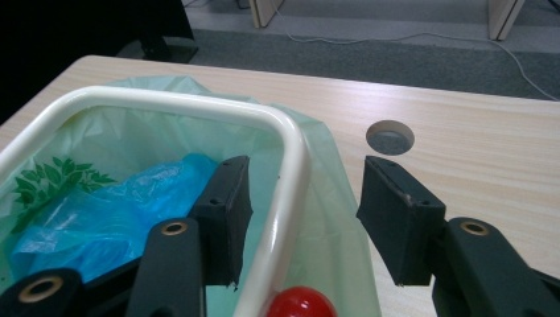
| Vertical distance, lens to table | 25cm |
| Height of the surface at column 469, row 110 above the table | 0cm |
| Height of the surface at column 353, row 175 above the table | 0cm |
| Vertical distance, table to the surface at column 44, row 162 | 14cm |
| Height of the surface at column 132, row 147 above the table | 12cm |
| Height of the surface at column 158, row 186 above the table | 11cm |
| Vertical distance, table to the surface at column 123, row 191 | 12cm |
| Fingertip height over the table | 16cm |
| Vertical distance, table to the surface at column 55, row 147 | 14cm |
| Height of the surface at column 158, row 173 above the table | 12cm |
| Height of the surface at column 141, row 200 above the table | 11cm |
